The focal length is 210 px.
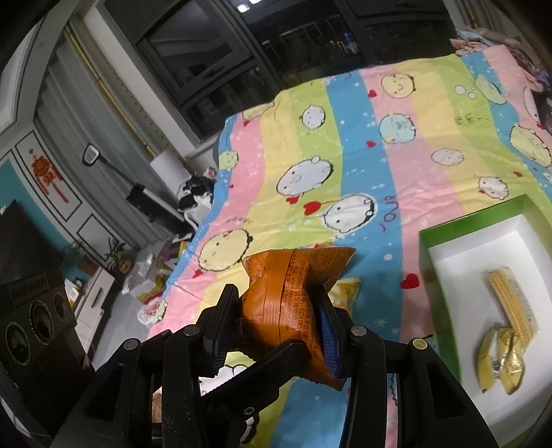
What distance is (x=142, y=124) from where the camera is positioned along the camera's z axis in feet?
3.554

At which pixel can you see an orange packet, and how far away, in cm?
(293, 276), 10.1 cm

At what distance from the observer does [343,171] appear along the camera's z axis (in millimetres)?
488

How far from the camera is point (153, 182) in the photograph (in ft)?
4.599

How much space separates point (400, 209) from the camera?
1.071 ft

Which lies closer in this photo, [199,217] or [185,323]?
[185,323]

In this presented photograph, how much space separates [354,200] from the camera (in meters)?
0.402

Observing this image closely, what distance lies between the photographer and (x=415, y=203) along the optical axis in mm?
312

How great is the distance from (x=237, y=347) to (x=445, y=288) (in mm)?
255

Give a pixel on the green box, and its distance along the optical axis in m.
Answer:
(428,276), 0.196 m

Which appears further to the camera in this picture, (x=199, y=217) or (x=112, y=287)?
(x=112, y=287)

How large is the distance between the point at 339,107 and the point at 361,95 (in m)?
0.077

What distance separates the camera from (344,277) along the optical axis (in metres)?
0.299

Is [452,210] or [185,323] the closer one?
[452,210]

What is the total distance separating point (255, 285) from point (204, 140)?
4.806 ft

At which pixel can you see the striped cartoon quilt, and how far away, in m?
(380, 172), 0.417 m

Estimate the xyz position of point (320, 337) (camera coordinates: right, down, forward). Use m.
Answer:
(0.021, 0.047, 0.090)

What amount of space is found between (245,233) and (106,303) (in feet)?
6.497

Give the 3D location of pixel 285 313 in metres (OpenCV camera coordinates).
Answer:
(0.005, 0.035, 0.091)

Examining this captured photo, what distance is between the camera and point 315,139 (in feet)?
1.877
